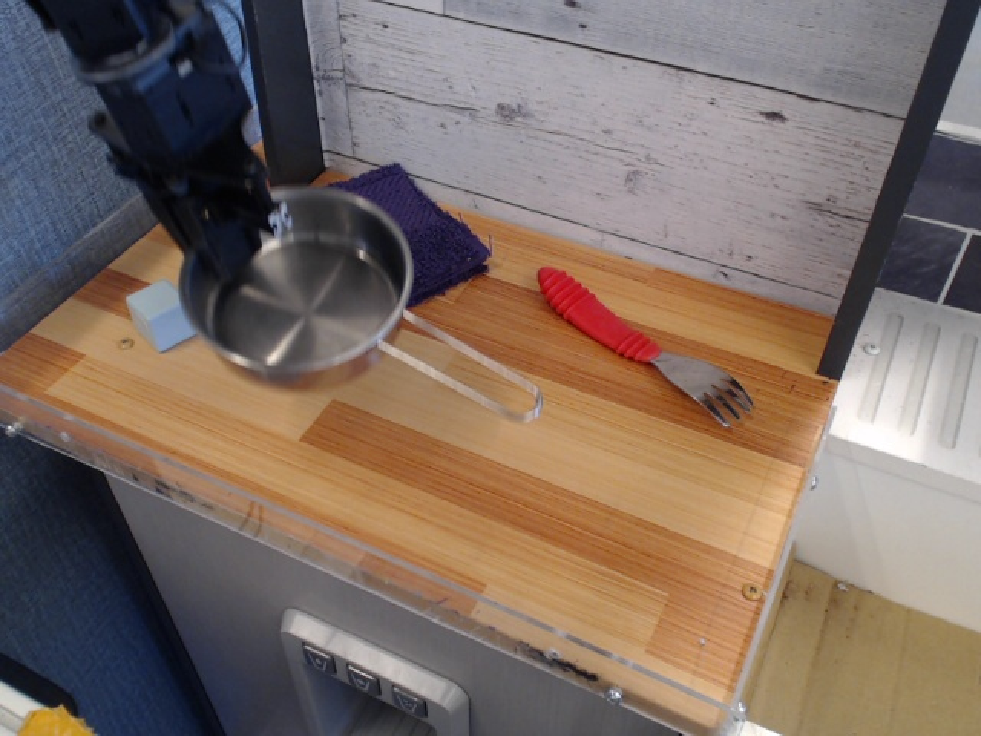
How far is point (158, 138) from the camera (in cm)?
36.0
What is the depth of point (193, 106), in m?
0.366
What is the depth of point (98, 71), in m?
0.337
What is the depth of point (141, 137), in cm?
36.7
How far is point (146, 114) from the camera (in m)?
0.351
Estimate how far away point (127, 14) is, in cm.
32.8
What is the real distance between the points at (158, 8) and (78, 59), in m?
0.034
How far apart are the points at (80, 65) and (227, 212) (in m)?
0.077
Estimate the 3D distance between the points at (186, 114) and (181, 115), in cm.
0.2
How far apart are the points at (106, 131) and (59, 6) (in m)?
0.079
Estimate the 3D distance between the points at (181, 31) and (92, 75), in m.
0.037
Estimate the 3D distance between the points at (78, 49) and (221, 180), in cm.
6.6
